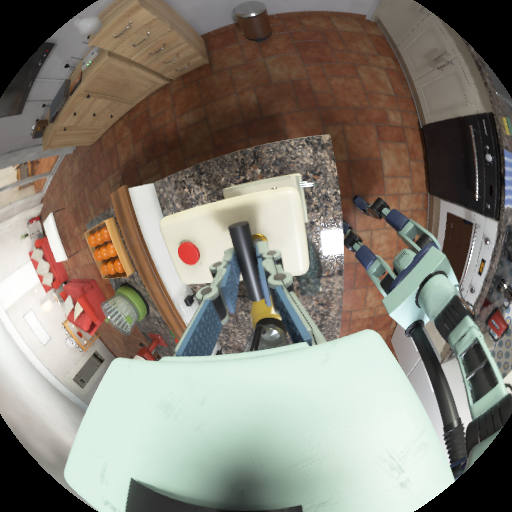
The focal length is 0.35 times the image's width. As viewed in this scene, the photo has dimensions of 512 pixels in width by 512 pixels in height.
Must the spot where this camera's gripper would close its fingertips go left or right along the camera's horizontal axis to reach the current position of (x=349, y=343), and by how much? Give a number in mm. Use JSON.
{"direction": "right", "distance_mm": 32}

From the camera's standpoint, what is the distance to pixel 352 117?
0.968m

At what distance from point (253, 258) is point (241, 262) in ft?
0.038

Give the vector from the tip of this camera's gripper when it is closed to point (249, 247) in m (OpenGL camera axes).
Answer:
(0.002, 0.015, 0.008)

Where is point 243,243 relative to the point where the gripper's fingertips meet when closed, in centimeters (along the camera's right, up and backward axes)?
(-0.3, 1.8, 1.2)

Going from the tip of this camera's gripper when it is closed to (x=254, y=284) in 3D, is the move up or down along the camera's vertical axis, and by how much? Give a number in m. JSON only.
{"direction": "down", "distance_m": 0.020}

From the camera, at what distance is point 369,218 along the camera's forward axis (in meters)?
1.292

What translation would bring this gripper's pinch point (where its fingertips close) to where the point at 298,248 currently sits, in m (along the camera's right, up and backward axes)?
(0.060, 0.017, -0.051)

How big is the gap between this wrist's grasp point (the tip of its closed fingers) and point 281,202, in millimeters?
84

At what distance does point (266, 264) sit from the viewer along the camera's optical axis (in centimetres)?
13.3

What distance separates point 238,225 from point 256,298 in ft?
0.250

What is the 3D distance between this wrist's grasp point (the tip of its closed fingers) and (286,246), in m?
0.072

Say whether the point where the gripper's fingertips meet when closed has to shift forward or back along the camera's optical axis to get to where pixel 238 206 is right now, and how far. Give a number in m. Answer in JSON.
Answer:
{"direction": "forward", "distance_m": 0.043}

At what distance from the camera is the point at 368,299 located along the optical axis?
1.619 m

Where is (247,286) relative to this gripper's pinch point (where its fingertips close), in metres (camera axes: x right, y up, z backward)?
(-0.001, -0.023, -0.008)

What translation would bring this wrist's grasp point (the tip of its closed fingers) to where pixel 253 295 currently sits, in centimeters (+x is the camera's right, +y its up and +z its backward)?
(0.5, -3.3, -1.1)

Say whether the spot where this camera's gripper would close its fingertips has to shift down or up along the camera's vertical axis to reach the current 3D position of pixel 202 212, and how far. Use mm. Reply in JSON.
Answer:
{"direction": "up", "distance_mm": 64}

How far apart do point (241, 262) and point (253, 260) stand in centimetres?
1.1

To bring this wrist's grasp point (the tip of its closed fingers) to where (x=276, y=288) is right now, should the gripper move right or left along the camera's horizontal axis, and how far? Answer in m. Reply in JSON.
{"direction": "right", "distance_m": 0.019}

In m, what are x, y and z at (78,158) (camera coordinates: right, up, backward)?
(-2.697, 1.482, -1.501)
